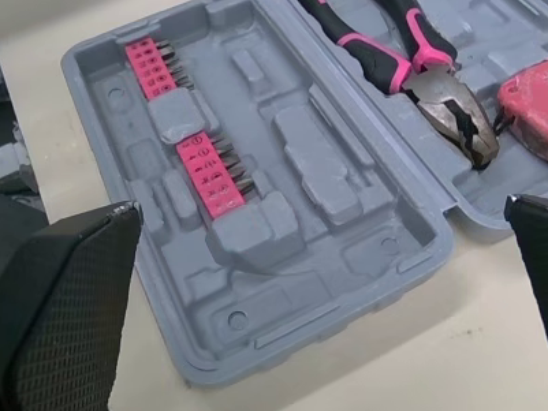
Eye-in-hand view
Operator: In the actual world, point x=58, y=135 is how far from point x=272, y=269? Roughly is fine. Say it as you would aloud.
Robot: one hundred forty-six millimetres
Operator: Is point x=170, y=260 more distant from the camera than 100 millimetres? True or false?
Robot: true
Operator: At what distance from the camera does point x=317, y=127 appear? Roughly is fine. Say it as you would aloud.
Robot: two hundred fifty-six millimetres
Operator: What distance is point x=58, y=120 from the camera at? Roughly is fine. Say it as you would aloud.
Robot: two hundred ninety-one millimetres
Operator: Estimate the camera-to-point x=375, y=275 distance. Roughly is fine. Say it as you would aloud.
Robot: two hundred twenty-one millimetres
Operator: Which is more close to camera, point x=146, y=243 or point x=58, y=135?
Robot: point x=146, y=243
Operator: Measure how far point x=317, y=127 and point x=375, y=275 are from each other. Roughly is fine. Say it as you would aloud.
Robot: seventy-seven millimetres
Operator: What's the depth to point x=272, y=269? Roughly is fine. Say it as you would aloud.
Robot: two hundred twenty-four millimetres
